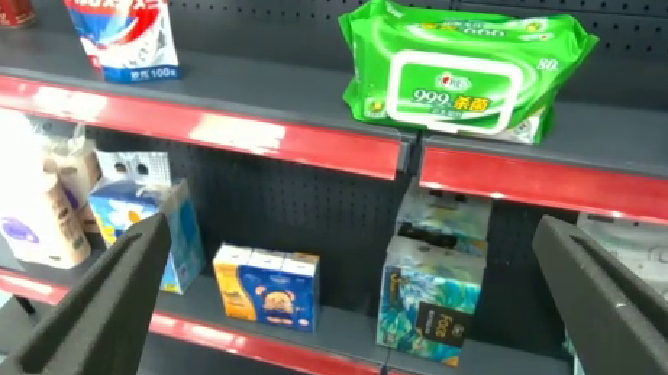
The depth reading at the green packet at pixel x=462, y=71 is 421 mm.
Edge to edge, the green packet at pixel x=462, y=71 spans 110 mm.
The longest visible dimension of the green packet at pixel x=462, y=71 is 189 mm.
